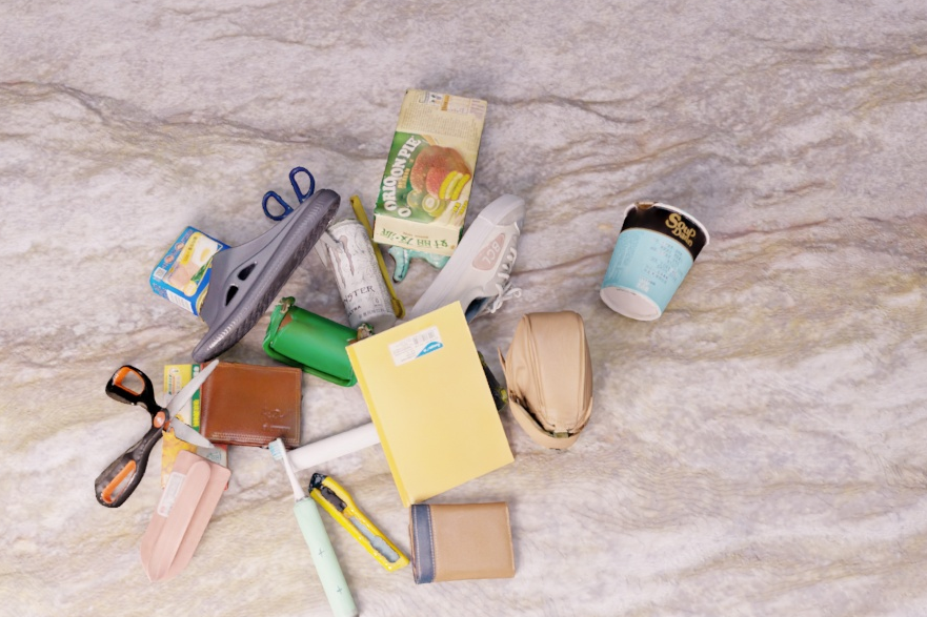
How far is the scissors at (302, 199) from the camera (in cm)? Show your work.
Edges: (264, 196), (325, 261)
Actual size across the view ≈ 11.7 cm
Size in pixels = sqrt((325 - 264)^2 + (261 - 196)^2) = 89 px
Focal length ≈ 970 px
Depth = focal length * actual size / size in pixels = 970 * 11.7 / 89 = 127.5 cm
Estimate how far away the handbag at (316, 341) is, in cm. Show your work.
Edges: (262, 343), (356, 381)
Actual size across the view ≈ 12.2 cm
Size in pixels = sqrt((356 - 262)^2 + (381 - 343)^2) = 101 px
Depth = focal length * actual size / size in pixels = 970 * 12.2 / 101 = 117.2 cm
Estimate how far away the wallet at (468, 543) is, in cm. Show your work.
Edges: (411, 543), (512, 543)
Actual size across the view ≈ 11.5 cm
Size in pixels = 512 - 411 = 101 px
Depth = focal length * actual size / size in pixels = 970 * 11.5 / 101 = 110.4 cm
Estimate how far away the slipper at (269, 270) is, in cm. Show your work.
Edges: (322, 189), (195, 362)
Actual size across the view ≈ 26.2 cm
Size in pixels = sqrt((322 - 195)^2 + (362 - 189)^2) = 215 px
Depth = focal length * actual size / size in pixels = 970 * 26.2 / 215 = 118.2 cm
